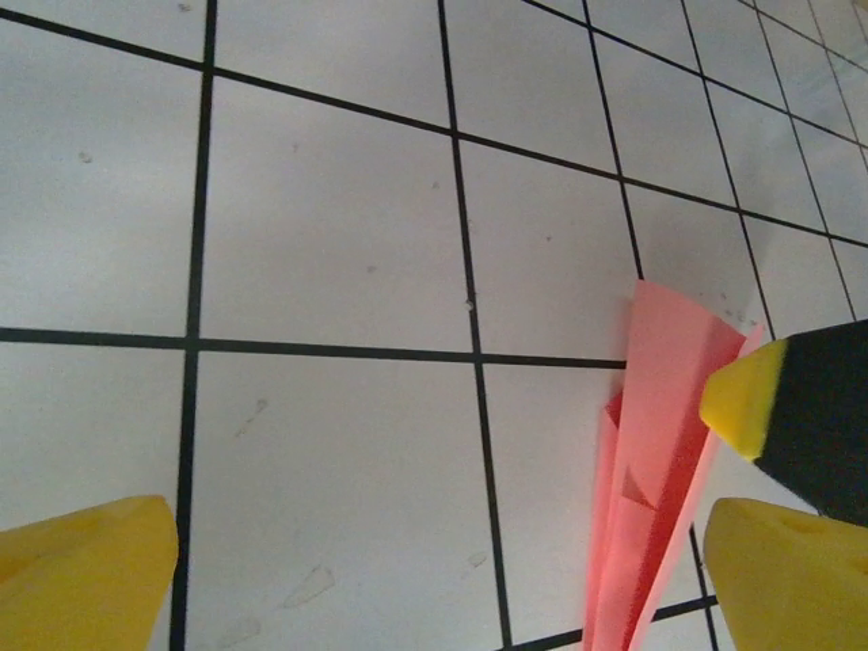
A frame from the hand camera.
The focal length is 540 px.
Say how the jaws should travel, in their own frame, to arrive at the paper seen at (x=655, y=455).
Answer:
Right: 9.4 cm, down: 7.8 cm, forward: 11.3 cm
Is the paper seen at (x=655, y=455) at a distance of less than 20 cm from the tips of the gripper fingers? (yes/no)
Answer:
Yes
